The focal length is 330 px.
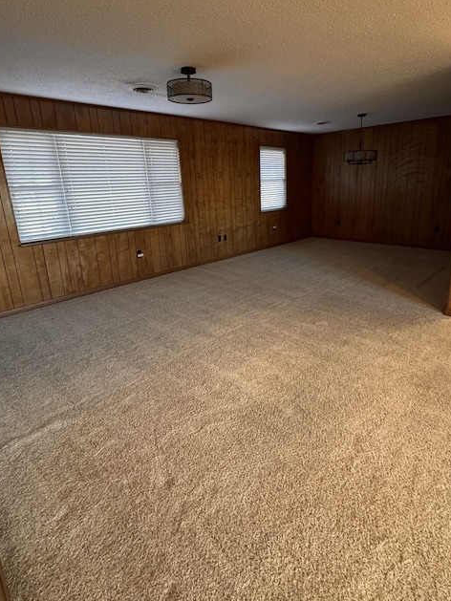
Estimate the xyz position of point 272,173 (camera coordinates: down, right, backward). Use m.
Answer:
(-2.58, 0.95, -6.22)

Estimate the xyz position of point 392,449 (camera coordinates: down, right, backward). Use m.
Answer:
(0.74, 0.86, -1.73)

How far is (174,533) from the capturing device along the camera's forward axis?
143cm

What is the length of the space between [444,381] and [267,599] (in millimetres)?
1729

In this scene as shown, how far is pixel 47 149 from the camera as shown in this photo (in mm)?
3573

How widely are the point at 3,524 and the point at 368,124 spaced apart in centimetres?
695

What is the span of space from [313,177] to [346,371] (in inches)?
233

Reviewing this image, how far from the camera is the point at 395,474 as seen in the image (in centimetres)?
160

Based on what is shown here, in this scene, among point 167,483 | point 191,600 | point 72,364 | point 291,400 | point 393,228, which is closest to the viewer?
point 191,600

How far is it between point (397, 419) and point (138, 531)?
144cm

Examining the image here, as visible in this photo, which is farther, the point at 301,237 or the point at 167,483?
the point at 301,237

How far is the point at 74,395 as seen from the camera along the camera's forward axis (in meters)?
2.30

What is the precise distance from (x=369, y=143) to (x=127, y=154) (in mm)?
4722

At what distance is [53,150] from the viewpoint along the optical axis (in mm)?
3617

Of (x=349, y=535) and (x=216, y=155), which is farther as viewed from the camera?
(x=216, y=155)

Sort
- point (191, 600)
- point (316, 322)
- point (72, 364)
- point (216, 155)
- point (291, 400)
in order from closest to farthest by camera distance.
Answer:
point (191, 600)
point (291, 400)
point (72, 364)
point (316, 322)
point (216, 155)

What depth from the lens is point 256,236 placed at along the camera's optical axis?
6.21m

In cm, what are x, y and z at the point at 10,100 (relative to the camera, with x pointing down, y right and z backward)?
(-207, -220, -321)

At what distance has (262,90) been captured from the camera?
325 cm

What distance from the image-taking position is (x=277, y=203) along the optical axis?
6526 mm

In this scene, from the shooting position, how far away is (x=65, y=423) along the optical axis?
2057 mm

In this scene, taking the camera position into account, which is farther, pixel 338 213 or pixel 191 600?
pixel 338 213

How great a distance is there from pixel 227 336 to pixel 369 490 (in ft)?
5.38
